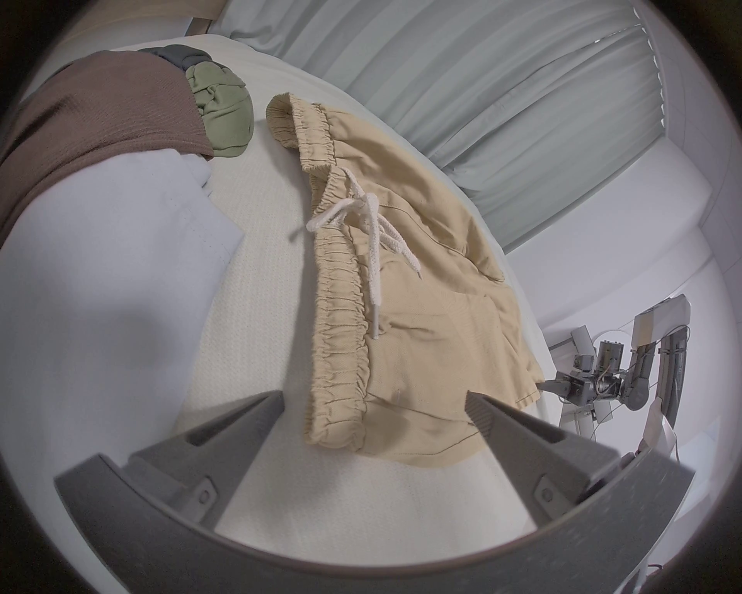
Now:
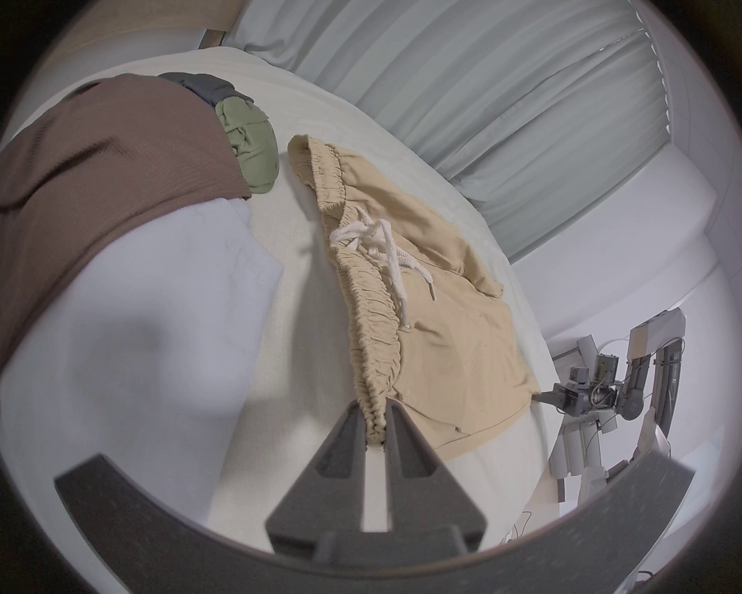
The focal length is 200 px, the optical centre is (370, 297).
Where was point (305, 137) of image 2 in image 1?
[286, 95]
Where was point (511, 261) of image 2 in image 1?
[505, 251]
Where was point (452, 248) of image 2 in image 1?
[456, 220]
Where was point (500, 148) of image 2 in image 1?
[493, 136]
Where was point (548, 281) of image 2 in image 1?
[542, 272]
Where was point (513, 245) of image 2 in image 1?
[507, 235]
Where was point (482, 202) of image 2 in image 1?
[476, 191]
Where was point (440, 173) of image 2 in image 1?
[432, 160]
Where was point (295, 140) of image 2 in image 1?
[274, 101]
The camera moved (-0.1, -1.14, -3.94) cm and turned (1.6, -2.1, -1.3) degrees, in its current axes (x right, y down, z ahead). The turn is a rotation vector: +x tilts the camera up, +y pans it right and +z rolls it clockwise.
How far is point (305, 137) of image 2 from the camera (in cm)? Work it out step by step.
Same point in image 1: (286, 95)
Lens distortion: too large to triangulate
Depth ≈ 16.5 cm
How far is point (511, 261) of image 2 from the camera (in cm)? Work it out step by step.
Same point in image 1: (505, 251)
Lens distortion: too large to triangulate
Depth ≈ 183.8 cm
